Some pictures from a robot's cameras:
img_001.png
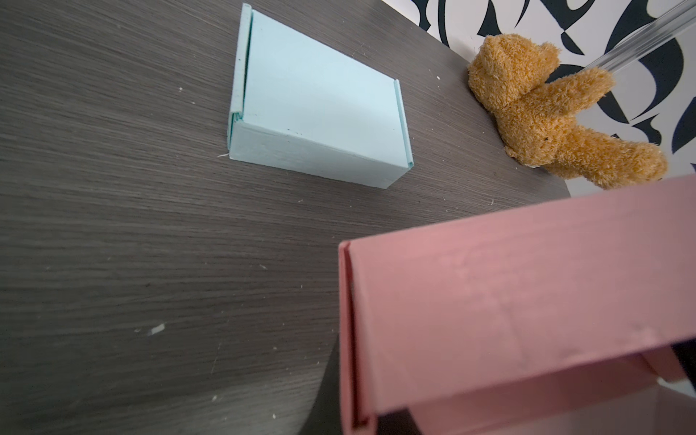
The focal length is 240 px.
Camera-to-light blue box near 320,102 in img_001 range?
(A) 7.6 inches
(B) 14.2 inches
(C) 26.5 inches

(A)

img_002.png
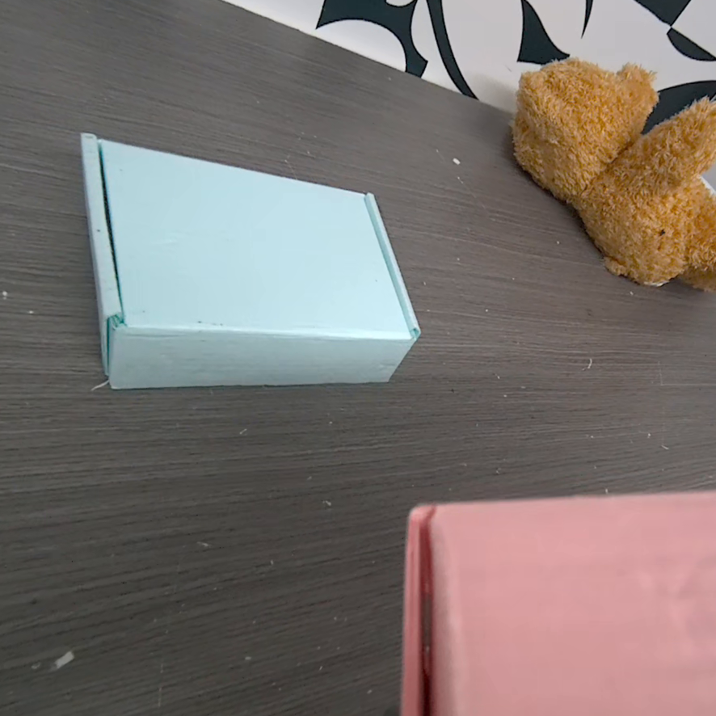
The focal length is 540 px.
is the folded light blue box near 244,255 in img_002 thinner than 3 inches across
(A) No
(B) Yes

(A)

